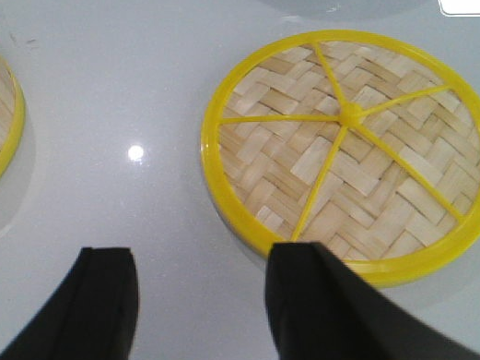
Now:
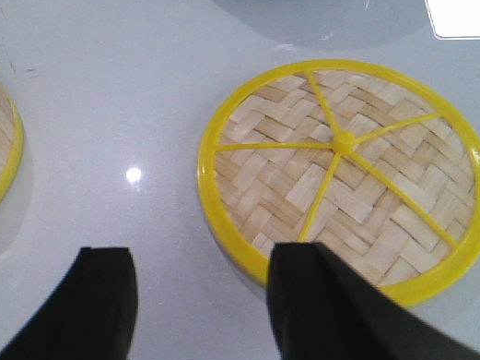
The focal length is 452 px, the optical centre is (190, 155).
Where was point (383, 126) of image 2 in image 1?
[391, 98]
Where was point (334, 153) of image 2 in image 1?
[341, 126]
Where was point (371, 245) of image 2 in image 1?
[376, 218]
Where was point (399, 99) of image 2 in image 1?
[407, 71]
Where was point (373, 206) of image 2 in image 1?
[379, 179]
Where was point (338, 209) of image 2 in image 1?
[344, 182]
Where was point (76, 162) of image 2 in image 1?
[78, 134]
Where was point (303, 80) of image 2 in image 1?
[310, 52]
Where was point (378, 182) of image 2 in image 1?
[384, 155]
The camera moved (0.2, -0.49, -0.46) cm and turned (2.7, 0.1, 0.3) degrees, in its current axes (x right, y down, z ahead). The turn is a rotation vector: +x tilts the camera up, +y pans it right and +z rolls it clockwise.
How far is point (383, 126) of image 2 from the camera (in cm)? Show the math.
Same point in image 1: (391, 98)
Lens distortion: small
With the camera's turn undone = (391, 98) rotated by (-2.7, -0.1, -0.3) degrees = (389, 119)
Disparity in y = 119 - 126 = -7 px, too small to triangulate
Depth ≈ 35.1 cm
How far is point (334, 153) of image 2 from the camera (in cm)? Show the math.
Same point in image 1: (341, 126)
Lens distortion: small
With the camera's turn undone = (341, 126) rotated by (-2.7, -0.1, -0.3) degrees = (340, 147)
Disparity in x = 340 - 334 = 6 px, too small to triangulate
Depth ≈ 33.8 cm
